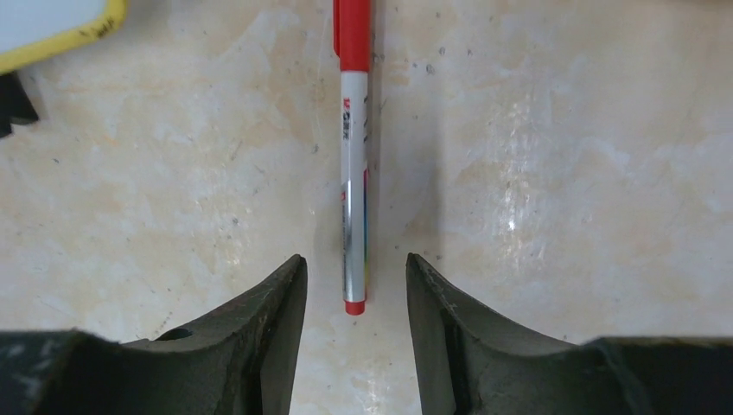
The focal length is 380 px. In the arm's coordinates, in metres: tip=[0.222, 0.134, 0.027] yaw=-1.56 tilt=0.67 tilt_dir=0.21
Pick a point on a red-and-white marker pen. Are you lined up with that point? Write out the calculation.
Red-and-white marker pen: at (360, 32)
Going straight down, the gripper lands at: (359, 256)
Gap right in the picture ≈ 0.001 m
Gap up in the picture ≈ 0.085 m
Picture right, in the arm's axes = (cos(yaw), sin(yaw)) = (cos(-1.56), sin(-1.56)) = (0.011, -1.000)
Picture up, in the arm's axes = (-sin(yaw), cos(yaw)) = (1.000, 0.011)
Move = gap right × picture right + gap up × picture up = 0.001 × (0.011, -1.000) + 0.085 × (1.000, 0.011) = (0.085, 0.000) m
Target = tip + move = (0.222, 0.134) + (0.085, 0.000) = (0.307, 0.134) m
Length of the move = √(0.085² + 0.000²) = 0.085 m
Lined up (within 0.02 m)? 0.085 ≥ 0.02, so no
